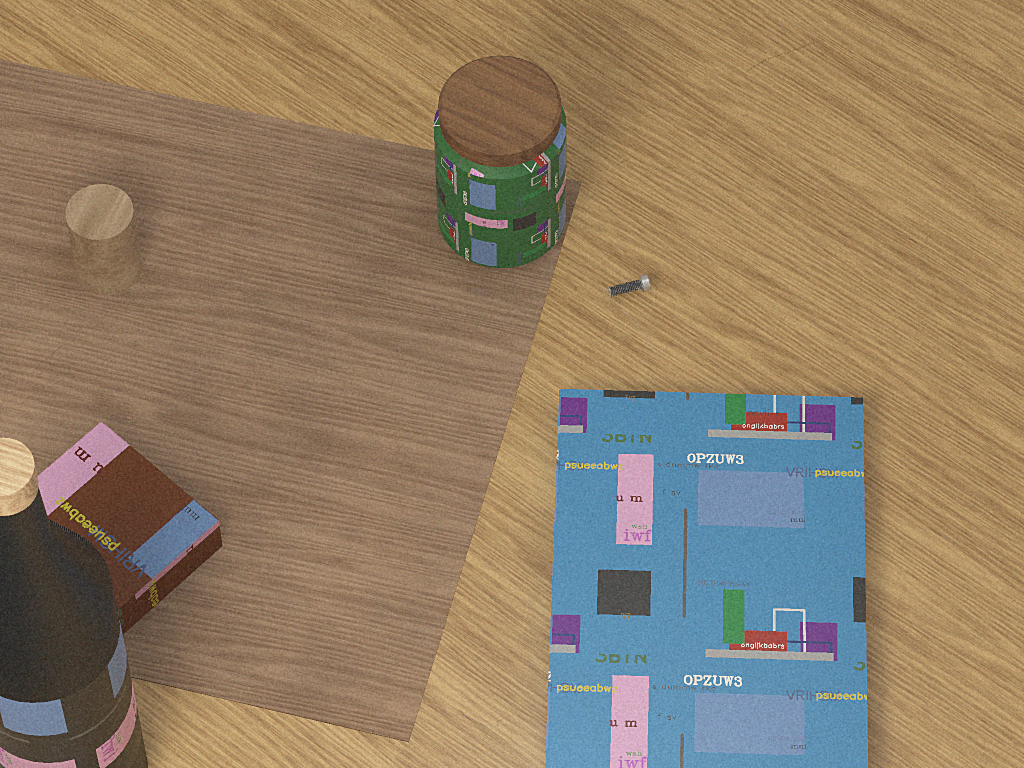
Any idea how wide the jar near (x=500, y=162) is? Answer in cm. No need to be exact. 7 cm
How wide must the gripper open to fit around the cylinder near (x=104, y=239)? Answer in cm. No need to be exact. 4 cm
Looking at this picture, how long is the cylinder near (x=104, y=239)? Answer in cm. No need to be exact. 6 cm
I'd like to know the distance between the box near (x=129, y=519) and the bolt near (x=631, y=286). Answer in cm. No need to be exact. 31 cm
